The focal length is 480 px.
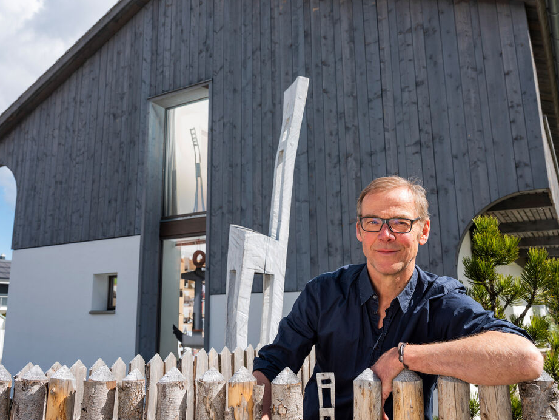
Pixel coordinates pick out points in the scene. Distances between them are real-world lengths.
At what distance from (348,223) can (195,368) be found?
3.49 m

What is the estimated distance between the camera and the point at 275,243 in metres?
4.89

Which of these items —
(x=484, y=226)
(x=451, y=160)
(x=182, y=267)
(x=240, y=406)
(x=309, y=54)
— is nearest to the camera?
(x=240, y=406)

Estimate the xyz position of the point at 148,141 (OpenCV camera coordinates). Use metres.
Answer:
(-2.60, -1.36, 9.40)

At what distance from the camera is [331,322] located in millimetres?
2053

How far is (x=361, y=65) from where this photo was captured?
7.18m

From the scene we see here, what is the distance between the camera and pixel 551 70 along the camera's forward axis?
7.54m

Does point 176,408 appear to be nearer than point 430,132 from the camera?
Yes

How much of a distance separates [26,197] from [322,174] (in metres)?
7.70

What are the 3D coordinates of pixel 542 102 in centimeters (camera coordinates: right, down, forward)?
(469, -191, 858)

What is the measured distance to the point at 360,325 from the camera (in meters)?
2.02

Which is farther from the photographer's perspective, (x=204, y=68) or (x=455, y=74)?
(x=204, y=68)

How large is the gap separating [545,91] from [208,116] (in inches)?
230

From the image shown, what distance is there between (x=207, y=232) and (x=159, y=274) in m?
1.68

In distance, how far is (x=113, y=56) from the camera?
1056 centimetres

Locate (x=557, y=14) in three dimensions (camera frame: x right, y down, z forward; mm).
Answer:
(3544, -2495, 6105)

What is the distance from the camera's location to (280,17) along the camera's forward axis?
322 inches

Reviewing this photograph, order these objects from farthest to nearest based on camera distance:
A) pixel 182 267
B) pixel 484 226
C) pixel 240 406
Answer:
pixel 182 267 → pixel 484 226 → pixel 240 406

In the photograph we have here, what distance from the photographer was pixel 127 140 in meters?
9.78

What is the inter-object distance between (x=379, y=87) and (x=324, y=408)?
5.98 meters

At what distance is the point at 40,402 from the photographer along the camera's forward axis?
2.12m

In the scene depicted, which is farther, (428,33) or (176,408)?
(428,33)

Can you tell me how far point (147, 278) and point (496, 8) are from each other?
23.5 feet
